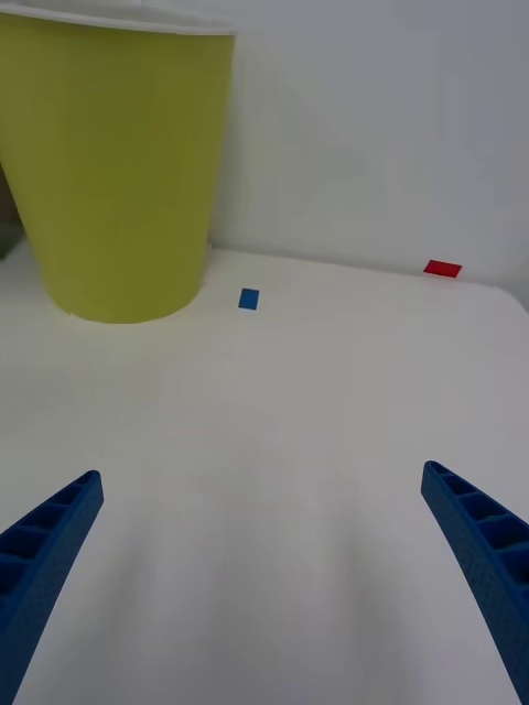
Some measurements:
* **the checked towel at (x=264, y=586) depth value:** no checked towel in this image
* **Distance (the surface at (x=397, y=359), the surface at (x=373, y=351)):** 2.4 centimetres
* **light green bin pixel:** (x=115, y=177)
